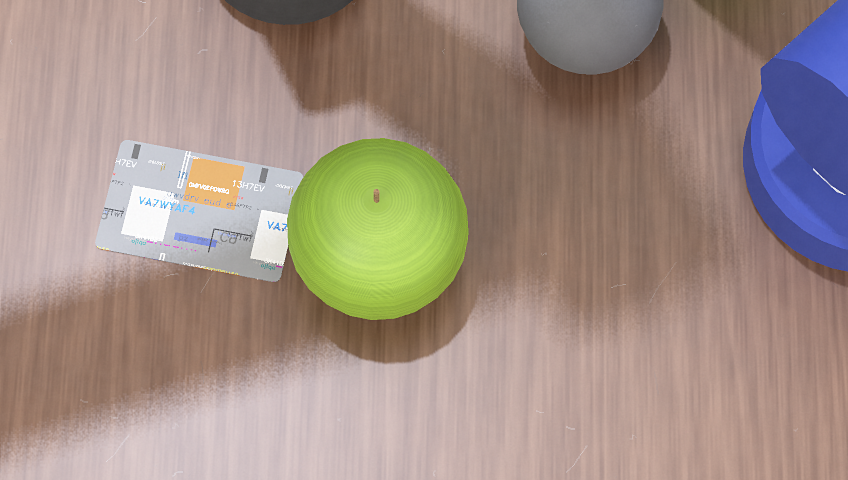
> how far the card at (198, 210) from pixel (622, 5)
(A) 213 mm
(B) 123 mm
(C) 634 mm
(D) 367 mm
A
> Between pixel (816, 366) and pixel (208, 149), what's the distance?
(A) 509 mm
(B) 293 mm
B
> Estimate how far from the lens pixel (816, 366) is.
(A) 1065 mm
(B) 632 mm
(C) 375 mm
A
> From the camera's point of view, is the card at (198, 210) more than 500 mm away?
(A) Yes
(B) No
A
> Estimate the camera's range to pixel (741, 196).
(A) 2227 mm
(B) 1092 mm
B
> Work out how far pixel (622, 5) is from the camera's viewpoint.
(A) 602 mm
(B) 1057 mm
B
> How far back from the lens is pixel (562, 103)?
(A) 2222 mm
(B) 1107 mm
B
